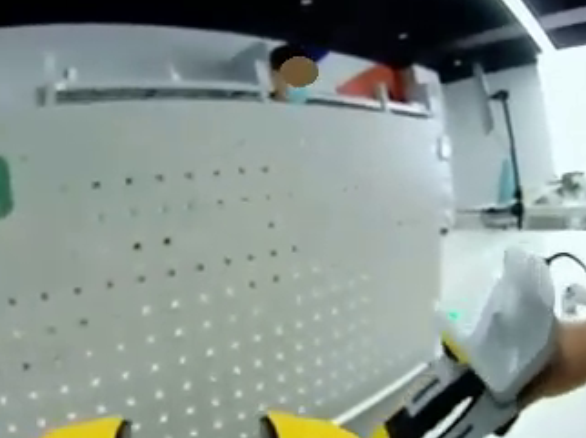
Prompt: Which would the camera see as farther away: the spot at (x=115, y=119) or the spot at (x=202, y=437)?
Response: The spot at (x=202, y=437)

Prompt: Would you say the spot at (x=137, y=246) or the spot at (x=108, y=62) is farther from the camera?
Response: The spot at (x=108, y=62)

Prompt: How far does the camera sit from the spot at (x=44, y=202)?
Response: 23.1 centimetres

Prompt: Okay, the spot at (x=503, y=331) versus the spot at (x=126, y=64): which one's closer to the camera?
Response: The spot at (x=503, y=331)

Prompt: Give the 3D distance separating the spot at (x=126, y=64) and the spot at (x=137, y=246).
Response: 278.1 centimetres

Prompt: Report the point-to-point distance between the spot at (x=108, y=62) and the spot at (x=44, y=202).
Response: 275.3 centimetres

